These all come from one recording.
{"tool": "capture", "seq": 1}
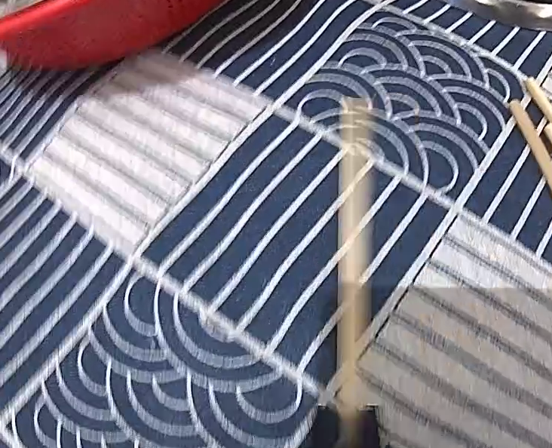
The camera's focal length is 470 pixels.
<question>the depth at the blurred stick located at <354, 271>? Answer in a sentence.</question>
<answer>The blurred stick located at <354, 271> has a depth from the camera of 13.8 centimeters.</answer>
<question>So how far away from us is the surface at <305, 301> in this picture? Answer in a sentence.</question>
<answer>The surface at <305, 301> appears at a camera distance of 13.5 centimeters.</answer>
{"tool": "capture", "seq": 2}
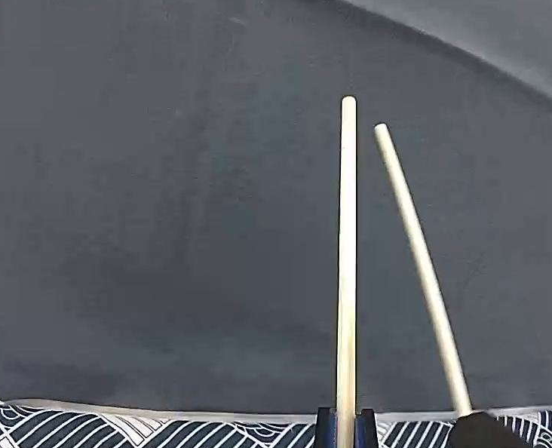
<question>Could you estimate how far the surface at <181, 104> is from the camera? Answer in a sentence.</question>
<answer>The distance from the camera to the surface at <181, 104> is 21.4 centimeters.</answer>
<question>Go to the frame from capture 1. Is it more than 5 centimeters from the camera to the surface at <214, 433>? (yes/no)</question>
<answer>yes</answer>
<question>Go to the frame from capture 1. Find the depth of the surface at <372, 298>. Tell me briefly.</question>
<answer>The depth of the surface at <372, 298> is 13.3 centimeters.</answer>
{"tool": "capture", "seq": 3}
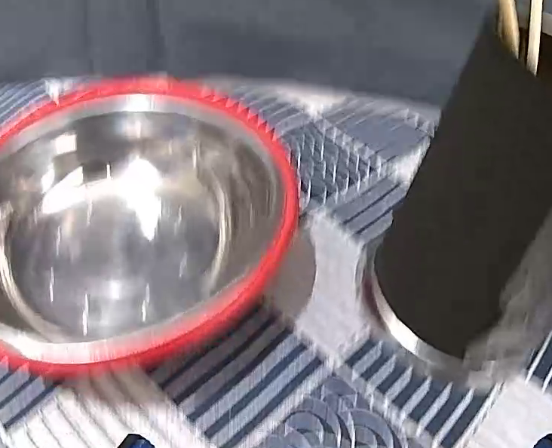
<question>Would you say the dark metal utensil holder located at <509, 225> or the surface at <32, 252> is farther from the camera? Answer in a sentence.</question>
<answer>Between the dark metal utensil holder located at <509, 225> and the surface at <32, 252>, the more distant from the lens is the surface at <32, 252>.</answer>
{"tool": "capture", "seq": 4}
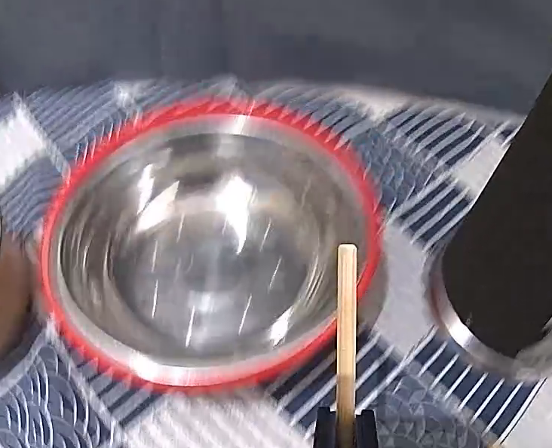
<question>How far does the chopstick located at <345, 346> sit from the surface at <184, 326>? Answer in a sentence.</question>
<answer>The vector from the surface at <184, 326> to the chopstick located at <345, 346> has a length of 15.0 centimeters.</answer>
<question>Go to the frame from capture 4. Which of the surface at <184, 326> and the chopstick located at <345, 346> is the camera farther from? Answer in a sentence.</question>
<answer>In terms of distance to the camera, between the surface at <184, 326> and the chopstick located at <345, 346> the larger belongs to the surface at <184, 326>.</answer>
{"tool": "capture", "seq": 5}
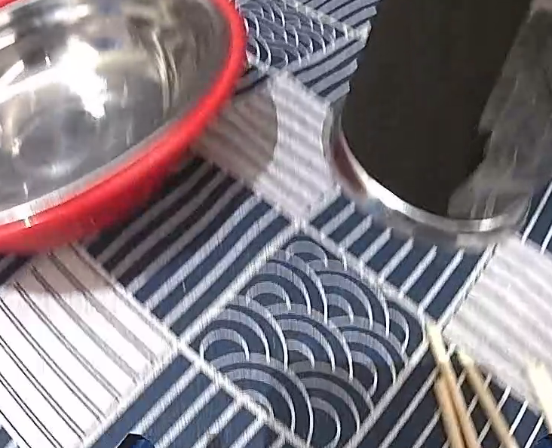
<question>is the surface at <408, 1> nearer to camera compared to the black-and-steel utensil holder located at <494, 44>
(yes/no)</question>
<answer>no</answer>
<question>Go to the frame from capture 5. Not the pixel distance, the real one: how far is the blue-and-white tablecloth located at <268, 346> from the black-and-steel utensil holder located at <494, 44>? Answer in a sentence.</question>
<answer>The segment joining the blue-and-white tablecloth located at <268, 346> and the black-and-steel utensil holder located at <494, 44> has a length of 13.4 centimeters.</answer>
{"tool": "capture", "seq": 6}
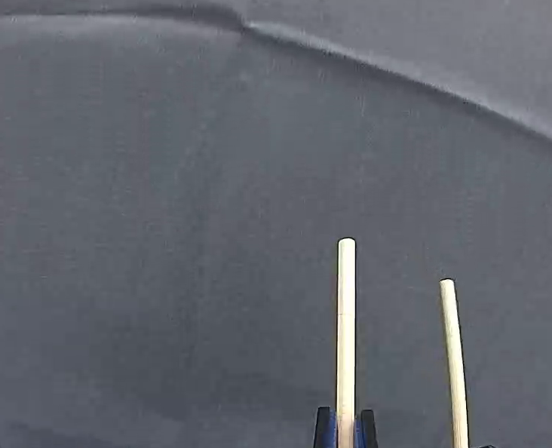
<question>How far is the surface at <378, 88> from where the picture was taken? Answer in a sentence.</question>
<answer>Seen from the camera, the surface at <378, 88> lies at a depth of 22.1 centimeters.</answer>
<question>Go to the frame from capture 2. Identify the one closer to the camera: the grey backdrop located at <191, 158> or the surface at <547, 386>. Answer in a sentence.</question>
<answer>Checking the grey backdrop located at <191, 158> against the surface at <547, 386>, the one with less depth is the grey backdrop located at <191, 158>.</answer>
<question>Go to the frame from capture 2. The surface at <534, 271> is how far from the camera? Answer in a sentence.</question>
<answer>The camera is separated from the surface at <534, 271> by 31.5 centimeters.</answer>
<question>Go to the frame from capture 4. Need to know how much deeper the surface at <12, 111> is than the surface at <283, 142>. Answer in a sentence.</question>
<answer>Behind the surface at <283, 142>, at a greater camera distance, sits the surface at <12, 111>, by 10.0 centimeters.</answer>
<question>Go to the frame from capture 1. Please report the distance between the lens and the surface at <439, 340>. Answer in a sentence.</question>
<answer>Looking through the camera, the surface at <439, 340> is about 12.6 centimeters away.</answer>
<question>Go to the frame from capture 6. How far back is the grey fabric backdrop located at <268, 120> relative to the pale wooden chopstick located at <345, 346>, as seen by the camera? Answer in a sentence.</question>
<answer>The additional distance from the camera to the grey fabric backdrop located at <268, 120>, beyond the pale wooden chopstick located at <345, 346>, is 9.2 centimeters.</answer>
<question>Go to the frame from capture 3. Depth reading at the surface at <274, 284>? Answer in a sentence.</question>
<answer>The distance from the camera to the surface at <274, 284> is 24.8 centimeters.</answer>
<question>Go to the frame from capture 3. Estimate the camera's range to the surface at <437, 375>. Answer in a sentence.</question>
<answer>Judging by eye, the surface at <437, 375> is 22.1 centimeters from the camera.</answer>
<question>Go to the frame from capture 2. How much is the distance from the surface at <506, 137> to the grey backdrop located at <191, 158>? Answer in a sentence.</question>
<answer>The vector from the surface at <506, 137> to the grey backdrop located at <191, 158> has a length of 17.7 centimeters.</answer>
